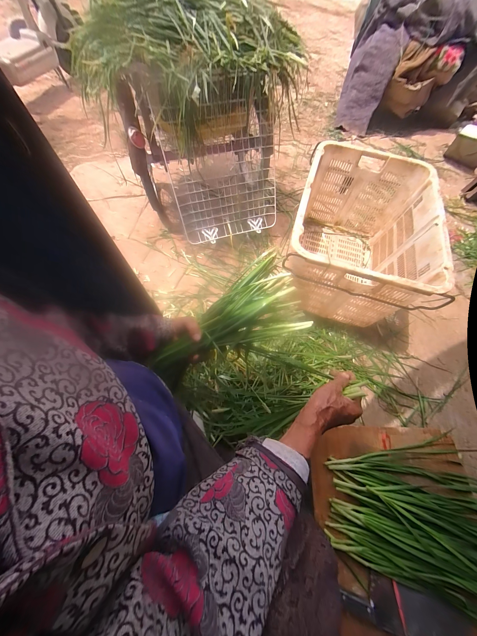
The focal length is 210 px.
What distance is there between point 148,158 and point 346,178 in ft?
3.08

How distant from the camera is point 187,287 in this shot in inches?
40.66

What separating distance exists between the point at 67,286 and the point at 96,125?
2.19m

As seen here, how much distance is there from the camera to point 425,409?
84.8 cm

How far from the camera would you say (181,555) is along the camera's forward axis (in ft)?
0.71

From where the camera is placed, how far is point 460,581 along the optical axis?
394 millimetres

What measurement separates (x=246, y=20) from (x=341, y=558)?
1.48 m

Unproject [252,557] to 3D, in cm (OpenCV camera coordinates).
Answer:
(1.5, 24.6, 21.8)

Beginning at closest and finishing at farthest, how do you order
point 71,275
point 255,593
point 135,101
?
point 255,593 → point 71,275 → point 135,101

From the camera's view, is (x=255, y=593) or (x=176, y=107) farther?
(x=176, y=107)

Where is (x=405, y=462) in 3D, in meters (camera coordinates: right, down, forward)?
(0.375, 0.324, 0.476)

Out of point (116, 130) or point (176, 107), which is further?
point (116, 130)

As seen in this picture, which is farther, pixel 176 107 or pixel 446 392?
pixel 446 392

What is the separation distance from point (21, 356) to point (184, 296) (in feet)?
2.78

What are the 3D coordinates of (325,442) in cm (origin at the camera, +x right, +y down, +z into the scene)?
(20.3, 29.0, 49.3)

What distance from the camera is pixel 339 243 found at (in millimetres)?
1196

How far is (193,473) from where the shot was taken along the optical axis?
31.3 cm

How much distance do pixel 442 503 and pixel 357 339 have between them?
0.59 meters

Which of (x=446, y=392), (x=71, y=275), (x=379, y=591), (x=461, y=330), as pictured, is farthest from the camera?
(x=461, y=330)

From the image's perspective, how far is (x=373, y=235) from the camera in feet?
3.94

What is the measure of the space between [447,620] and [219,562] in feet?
1.66

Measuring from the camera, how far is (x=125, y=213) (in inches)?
48.05

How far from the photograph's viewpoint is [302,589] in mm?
253
